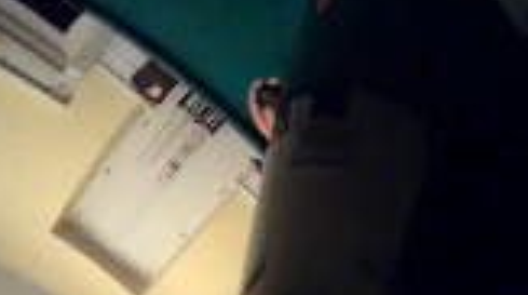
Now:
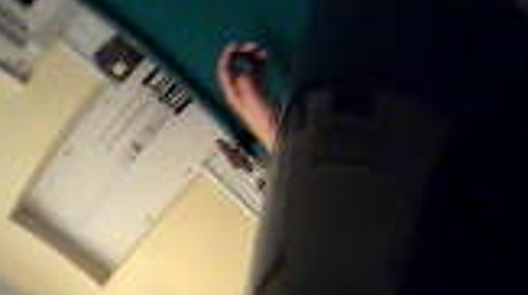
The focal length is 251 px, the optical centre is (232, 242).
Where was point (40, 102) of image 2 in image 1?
[81, 123]
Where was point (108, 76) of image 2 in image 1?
[145, 99]
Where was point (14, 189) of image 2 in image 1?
[56, 205]
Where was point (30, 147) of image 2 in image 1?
[72, 165]
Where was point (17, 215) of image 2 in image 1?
[58, 229]
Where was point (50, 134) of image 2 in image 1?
[90, 153]
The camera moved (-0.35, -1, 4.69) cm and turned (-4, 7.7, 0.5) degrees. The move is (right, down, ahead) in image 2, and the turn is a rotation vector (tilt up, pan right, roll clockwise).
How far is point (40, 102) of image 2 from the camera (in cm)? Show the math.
In image 1: (81, 123)
Lens distortion: too large to triangulate
Estimated depth ≈ 184.4 cm
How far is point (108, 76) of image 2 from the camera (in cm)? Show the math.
In image 1: (145, 99)
Lens distortion: too large to triangulate
Estimated depth ≈ 197.7 cm
